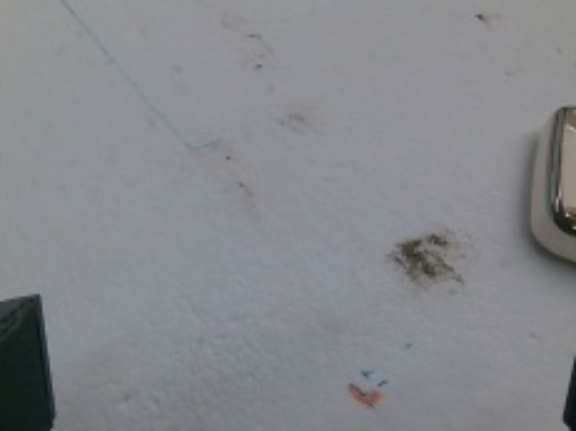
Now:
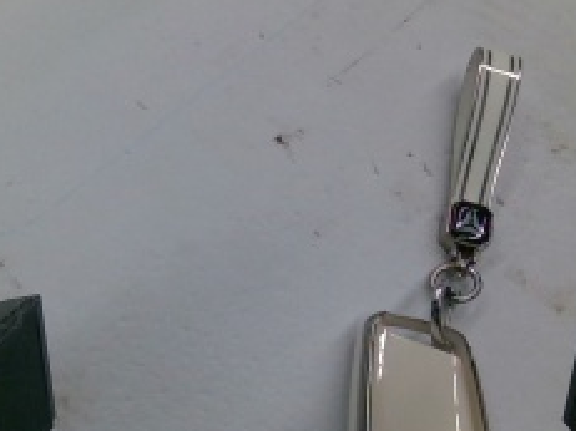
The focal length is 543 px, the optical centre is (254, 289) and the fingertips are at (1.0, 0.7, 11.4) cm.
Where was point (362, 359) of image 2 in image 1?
[552, 135]
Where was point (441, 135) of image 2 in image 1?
out of view
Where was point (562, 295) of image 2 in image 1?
out of view
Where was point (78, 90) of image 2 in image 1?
out of view
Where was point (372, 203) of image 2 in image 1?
[556, 66]
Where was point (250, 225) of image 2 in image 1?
[453, 58]
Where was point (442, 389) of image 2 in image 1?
out of view
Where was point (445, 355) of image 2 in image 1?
out of view
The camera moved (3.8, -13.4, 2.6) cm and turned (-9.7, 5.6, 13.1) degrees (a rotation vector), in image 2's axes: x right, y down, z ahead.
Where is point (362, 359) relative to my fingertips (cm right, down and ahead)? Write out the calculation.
Same point in image 1: (552, 135)
Lens distortion: small
Without the rotation = (552, 135) rotated by (9.7, -5.6, -13.1) degrees = (452, -21)
Shift in y = -21 - 359 = -380 px
Pixels from centre = -21 - 289 = -310 px
Depth = (focal length * move down - pixels from centre * move ahead) / shift = (543 * (-13.4) - (-310) * 2.6) / (-380) = (-7276.2 - (-806)) / (-380) = -6470.2 / (-380) = 17.0 cm
Right of the camera = (x - centre x) * depth / focal length = (362 - 254) * 17.0 / 543 = 3.4 cm
Down from the camera = (y - centre y) * depth / focal length = (359 - 289) * 17.0 / 543 = 2.2 cm
Offset = (right, down, depth) - fingertips = (3.4, 2.2, 17.0) - (1.0, 0.7, 11.4) = (2.4, 1.5, 5.6) cm
If I closed now, would that point be between the fingertips? no
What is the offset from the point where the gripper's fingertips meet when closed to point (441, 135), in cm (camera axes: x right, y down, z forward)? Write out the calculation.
Same point in image 1: out of view, so can't triangulate
Depth by eye ≈ 22.1 cm
Right of the camera = (x - centre x) * depth / focal length = (441 - 254) * 22.1 / 543 = 7.6 cm
Down from the camera = (y - centre y) * depth / focal length = (135 - 289) * 22.1 / 543 = -6.3 cm
Offset = (right, down, depth) - fingertips = (7.6, -6.3, 22.1) - (1.0, 0.7, 11.4) = (6.6, -7.0, 10.7) cm
If I closed now, would that point be between the fingertips? no
